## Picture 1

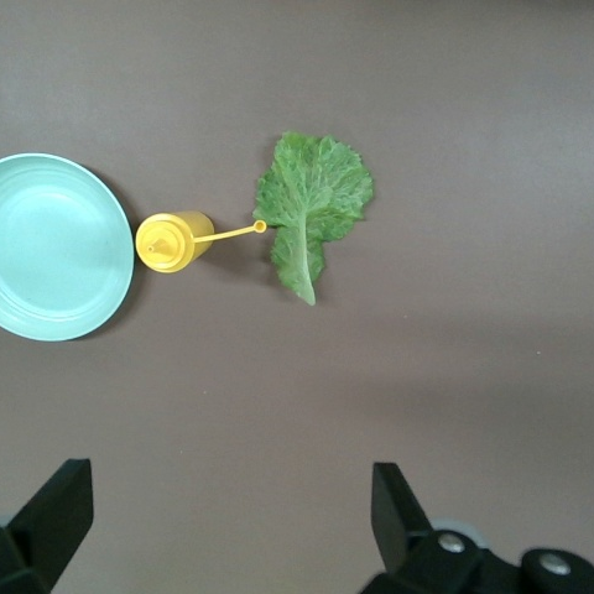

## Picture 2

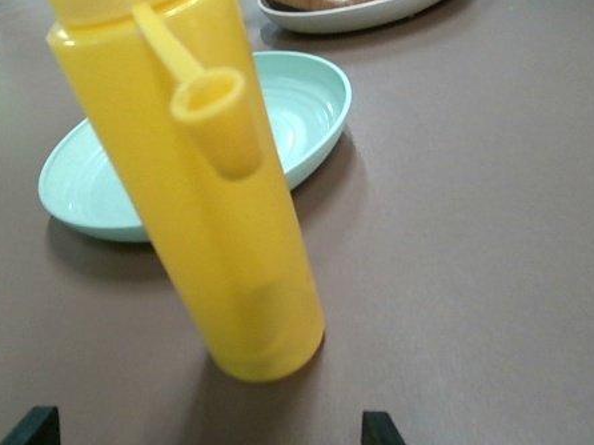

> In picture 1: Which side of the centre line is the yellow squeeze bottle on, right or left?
left
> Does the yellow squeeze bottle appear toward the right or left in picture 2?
left
